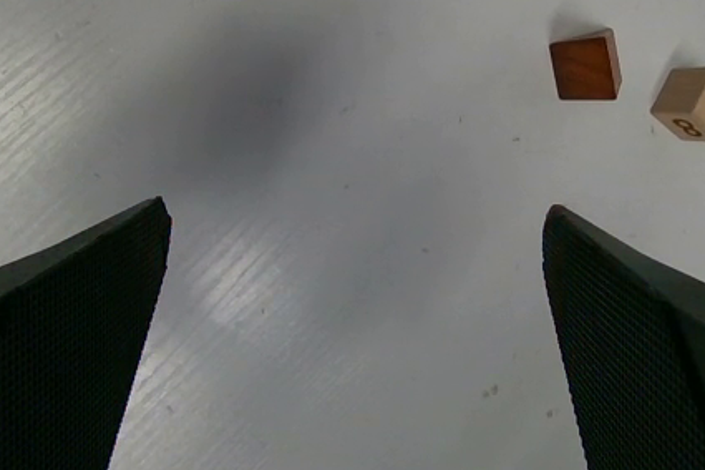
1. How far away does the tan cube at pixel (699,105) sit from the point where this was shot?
Close to 33.1 centimetres.
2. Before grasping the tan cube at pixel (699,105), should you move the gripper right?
Yes.
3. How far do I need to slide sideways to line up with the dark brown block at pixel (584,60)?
That's 10.3 centimetres to the right.
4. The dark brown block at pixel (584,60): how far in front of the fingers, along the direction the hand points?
14.6 centimetres in the pointing direction.
